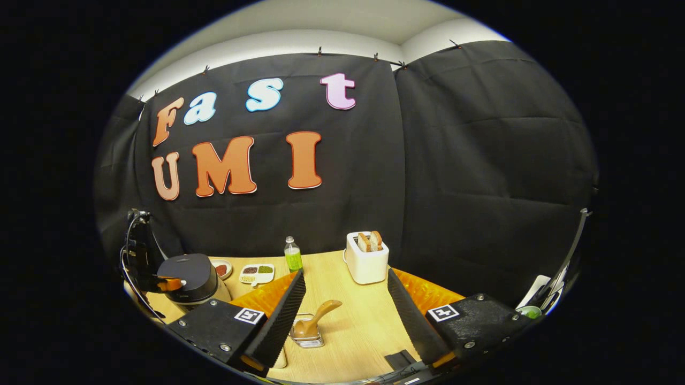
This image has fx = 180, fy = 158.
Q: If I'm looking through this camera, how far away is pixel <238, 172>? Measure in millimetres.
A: 710 mm
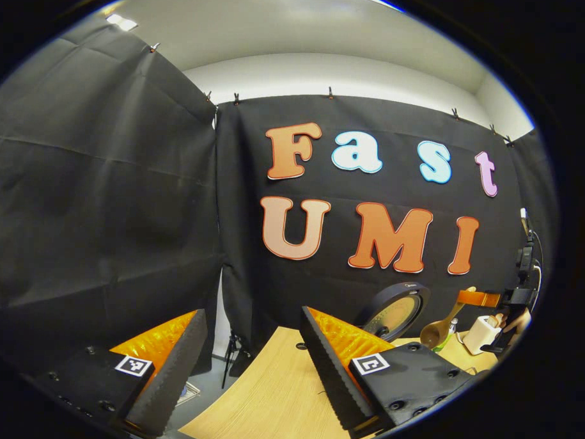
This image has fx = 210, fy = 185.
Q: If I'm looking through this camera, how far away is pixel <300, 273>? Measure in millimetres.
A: 946 mm
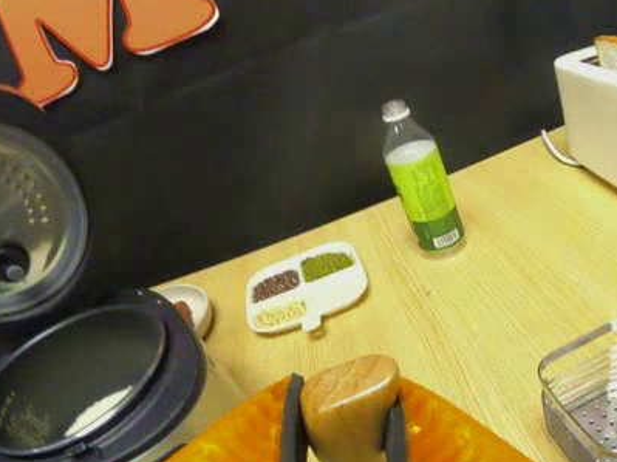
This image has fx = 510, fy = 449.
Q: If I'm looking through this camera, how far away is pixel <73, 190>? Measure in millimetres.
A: 418 mm
